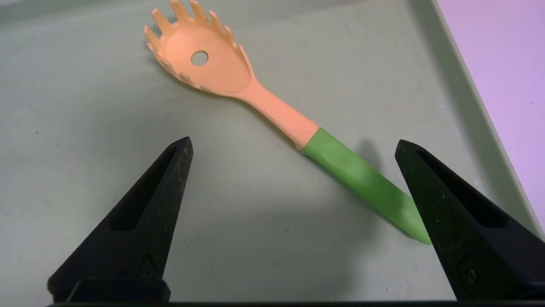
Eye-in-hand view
(1) Is the gap between the camera and the green tray located at (64, 128) smaller than 30 cm? Format: JSON
Solution: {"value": true}
(2) What's the distance to the spot at (85, 262) from the camera position, in centimetres? Format: JSON
Solution: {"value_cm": 6.5}
(3) Compute the depth of the utensil located at (281, 115) in camera coordinates. In centimetres, please. Format: JSON
Solution: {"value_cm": 13.5}
(4) What's the camera depth reading for the spot at (23, 146), in centimetres? Format: JSON
Solution: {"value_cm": 14.2}
